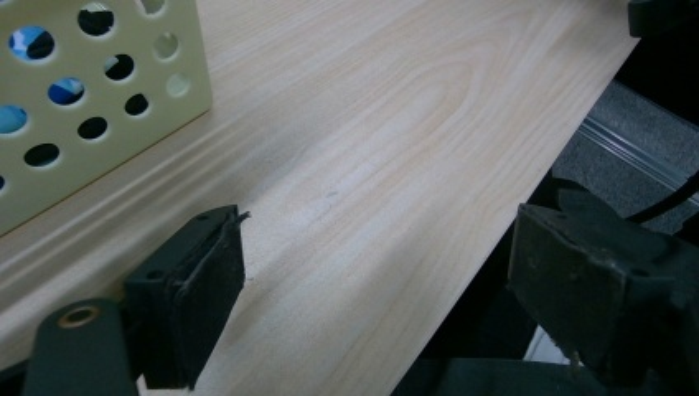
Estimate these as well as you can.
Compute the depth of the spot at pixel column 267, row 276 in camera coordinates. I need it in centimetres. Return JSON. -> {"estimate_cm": 11.8}
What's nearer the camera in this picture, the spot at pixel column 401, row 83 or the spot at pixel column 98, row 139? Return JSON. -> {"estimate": "spot at pixel column 98, row 139"}
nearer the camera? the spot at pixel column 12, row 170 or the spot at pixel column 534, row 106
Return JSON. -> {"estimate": "spot at pixel column 12, row 170"}
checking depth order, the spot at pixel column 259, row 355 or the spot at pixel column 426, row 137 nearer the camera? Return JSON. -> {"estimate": "spot at pixel column 259, row 355"}
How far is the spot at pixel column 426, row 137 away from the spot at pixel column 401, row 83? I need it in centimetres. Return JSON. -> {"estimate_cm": 3.3}
